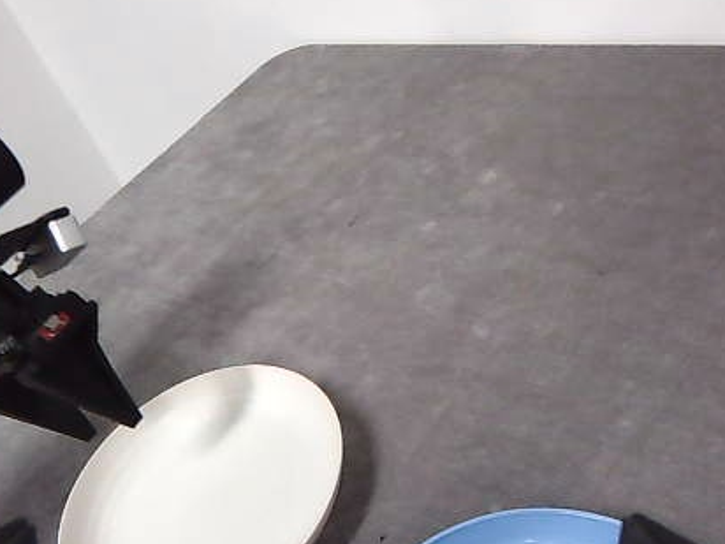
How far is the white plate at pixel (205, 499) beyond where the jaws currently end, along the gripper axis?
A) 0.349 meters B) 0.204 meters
A
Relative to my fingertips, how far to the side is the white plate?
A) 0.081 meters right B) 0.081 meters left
B
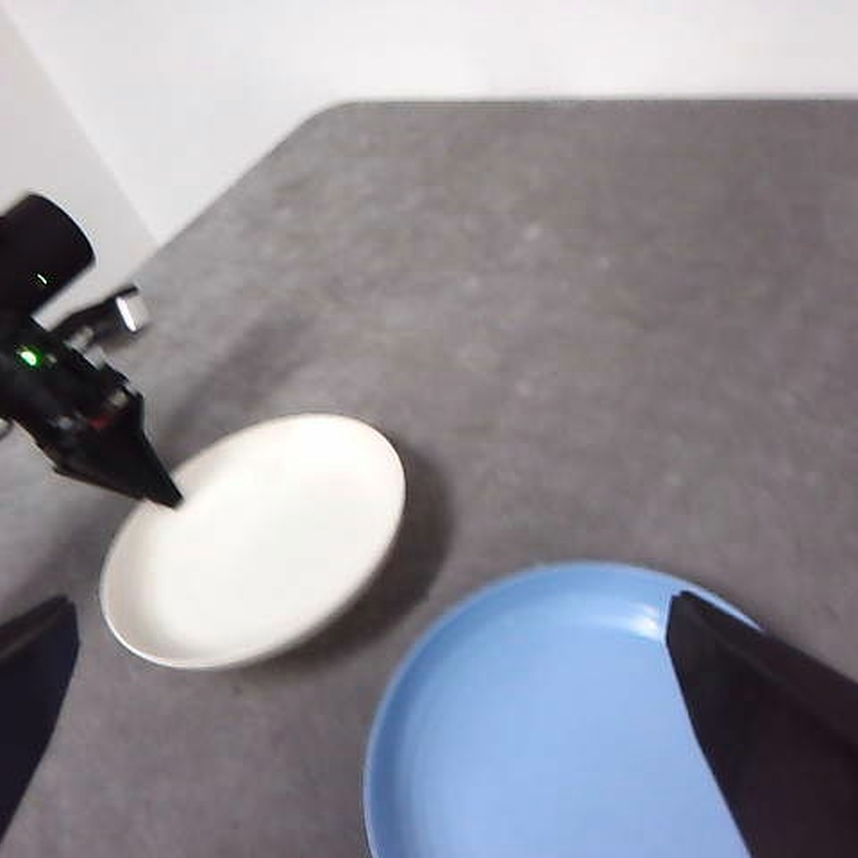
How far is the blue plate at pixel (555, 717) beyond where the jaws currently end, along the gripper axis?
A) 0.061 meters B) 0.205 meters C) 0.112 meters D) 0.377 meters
B
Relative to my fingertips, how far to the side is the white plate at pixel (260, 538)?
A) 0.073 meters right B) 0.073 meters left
B
